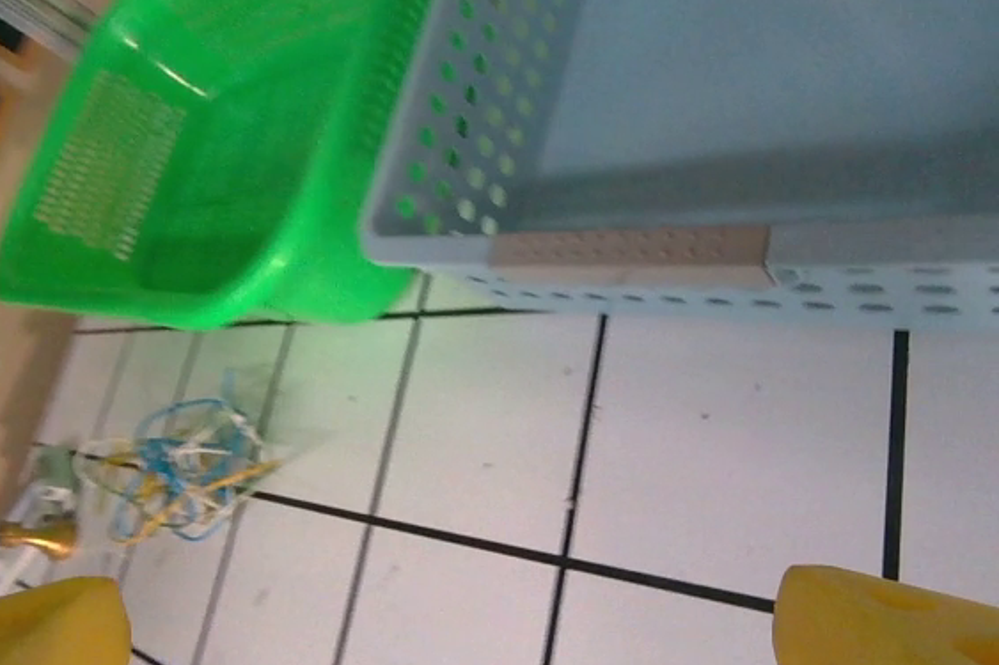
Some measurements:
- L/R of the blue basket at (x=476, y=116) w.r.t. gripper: right
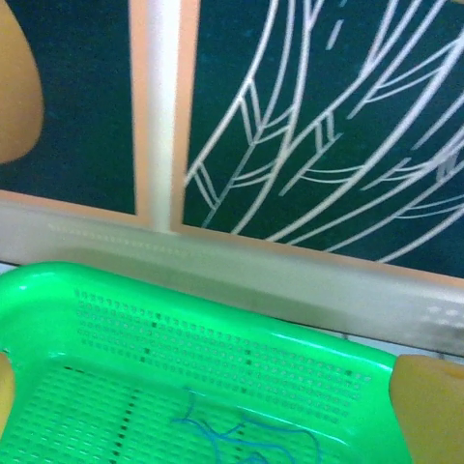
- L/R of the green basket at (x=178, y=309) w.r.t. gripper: left
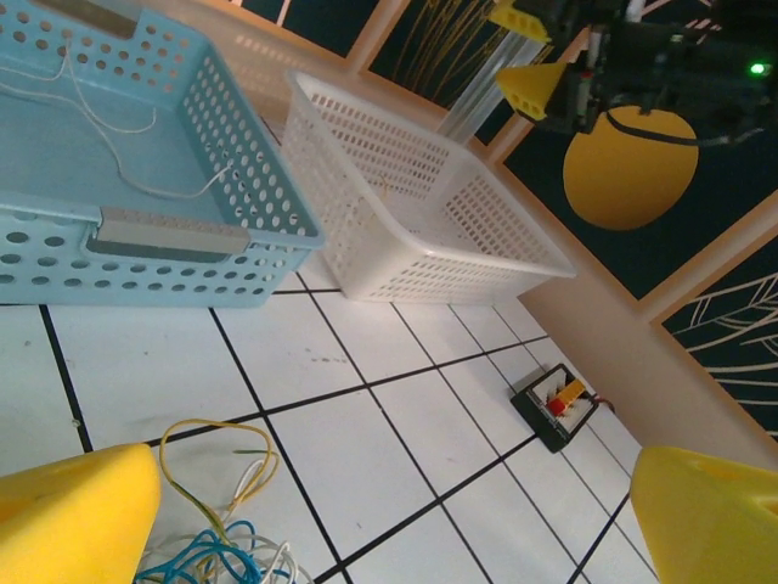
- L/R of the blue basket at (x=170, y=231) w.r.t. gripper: left
